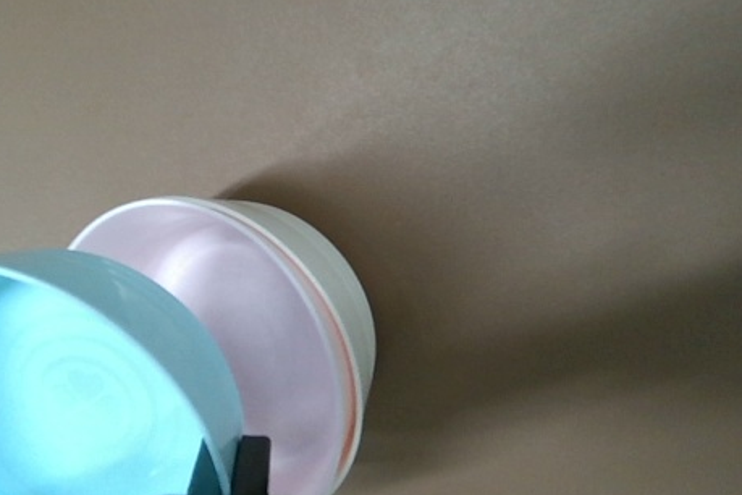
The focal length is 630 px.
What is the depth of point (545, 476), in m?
0.21
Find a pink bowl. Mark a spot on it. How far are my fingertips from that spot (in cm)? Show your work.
Where the fingertips would meet: pixel (239, 474), depth ≈ 16.4 cm
Pink bowl: pixel (277, 342), depth ≈ 23.8 cm
Ahead = object depth - fingertip depth = 23.8 - 16.4 = 7.4 cm
Right of the fingertips ≈ 1.0 cm
Down from the fingertips ≈ -2.4 cm
Total distance = √(ahead² + right² + down²) = √(7.4² + 1.0² + (-2.4)²) = 7.8 cm
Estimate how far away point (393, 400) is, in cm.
23.4
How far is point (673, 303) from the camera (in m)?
0.18
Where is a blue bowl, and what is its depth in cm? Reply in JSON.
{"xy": [2, 423], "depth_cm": 18.7}
